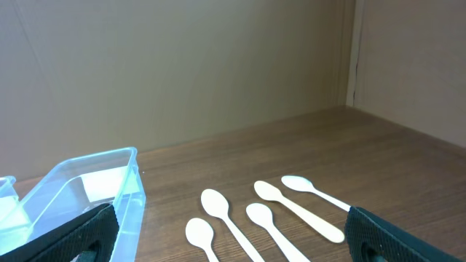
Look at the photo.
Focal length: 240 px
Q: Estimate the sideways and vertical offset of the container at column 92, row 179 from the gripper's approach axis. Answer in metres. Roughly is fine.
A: 0.24 metres to the left; 0.18 metres down
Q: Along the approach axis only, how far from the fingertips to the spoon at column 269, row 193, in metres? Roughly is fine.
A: 0.25 metres
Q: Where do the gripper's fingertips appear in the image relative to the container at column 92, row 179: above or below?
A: below
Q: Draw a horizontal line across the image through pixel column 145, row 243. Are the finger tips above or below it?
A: above
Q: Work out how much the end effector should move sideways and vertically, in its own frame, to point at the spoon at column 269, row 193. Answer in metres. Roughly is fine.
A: 0.06 metres to the right; 0.19 metres down
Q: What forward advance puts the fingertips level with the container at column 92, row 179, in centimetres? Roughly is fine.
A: 26 centimetres
